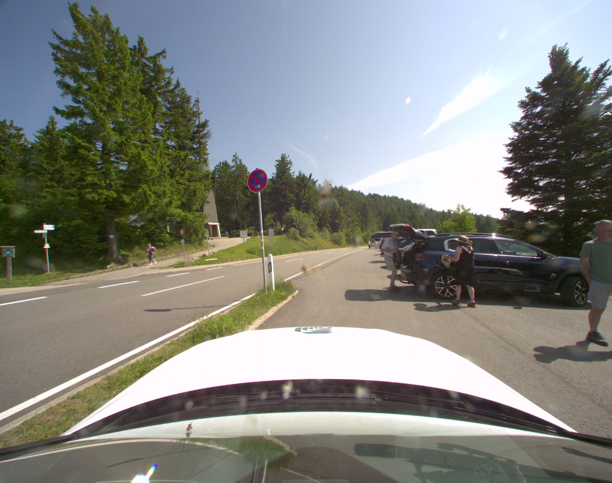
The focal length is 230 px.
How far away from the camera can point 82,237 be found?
15.6 metres

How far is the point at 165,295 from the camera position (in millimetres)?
6814

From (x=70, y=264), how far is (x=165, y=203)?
7.26 meters

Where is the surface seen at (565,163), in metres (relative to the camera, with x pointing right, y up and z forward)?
(12.11, 3.59, 10.86)

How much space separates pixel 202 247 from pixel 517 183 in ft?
97.8

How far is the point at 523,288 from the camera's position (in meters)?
5.46

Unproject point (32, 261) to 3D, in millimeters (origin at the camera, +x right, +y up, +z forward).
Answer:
(-19108, -1430, 15781)

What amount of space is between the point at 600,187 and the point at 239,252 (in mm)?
26302

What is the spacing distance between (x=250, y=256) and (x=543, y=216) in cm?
2324

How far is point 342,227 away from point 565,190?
65.1 m

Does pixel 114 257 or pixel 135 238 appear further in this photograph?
pixel 135 238

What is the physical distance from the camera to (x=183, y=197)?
2445cm

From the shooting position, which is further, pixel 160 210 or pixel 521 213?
pixel 160 210

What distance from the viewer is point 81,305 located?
5983mm

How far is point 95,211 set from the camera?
18774 mm

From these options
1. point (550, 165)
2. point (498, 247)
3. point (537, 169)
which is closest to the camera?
point (498, 247)

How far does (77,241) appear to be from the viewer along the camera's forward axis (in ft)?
54.2

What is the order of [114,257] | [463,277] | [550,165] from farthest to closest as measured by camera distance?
[114,257] → [550,165] → [463,277]

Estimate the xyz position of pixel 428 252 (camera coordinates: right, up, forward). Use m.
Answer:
(3.04, -0.33, 5.89)

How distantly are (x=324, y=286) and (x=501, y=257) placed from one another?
474 centimetres

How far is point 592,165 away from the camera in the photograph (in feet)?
34.0

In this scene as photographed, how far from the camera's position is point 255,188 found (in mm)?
5872
